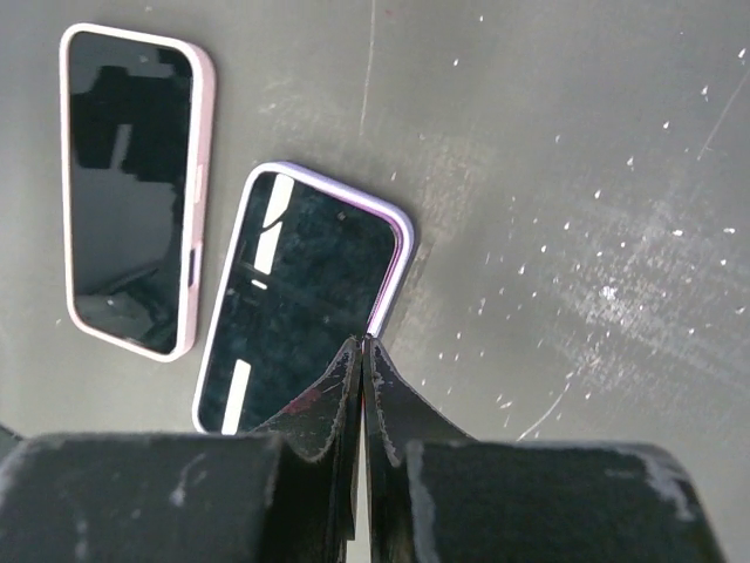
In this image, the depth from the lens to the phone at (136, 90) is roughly 19.9 centimetres.
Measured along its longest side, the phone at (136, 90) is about 15.1 centimetres.
